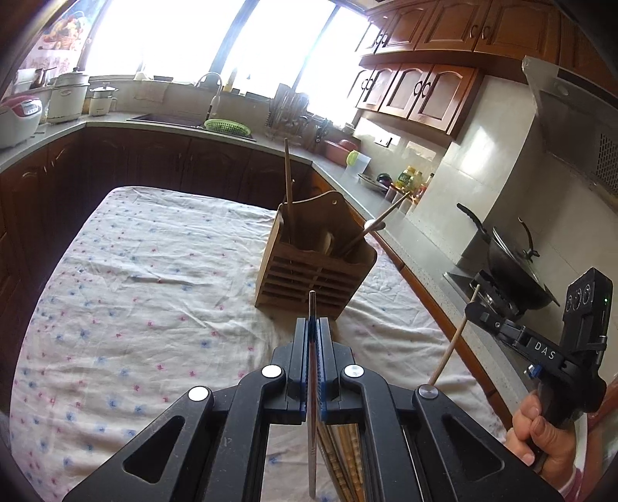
### Who is nearer to the camera, the sink or the surface at 365,164?
the sink

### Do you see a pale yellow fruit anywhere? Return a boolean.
false

### distance camera the cloth-covered table @ 135,270
Round it. Write numbers in words.
thirty-two centimetres

### Point to a wok.
509,263

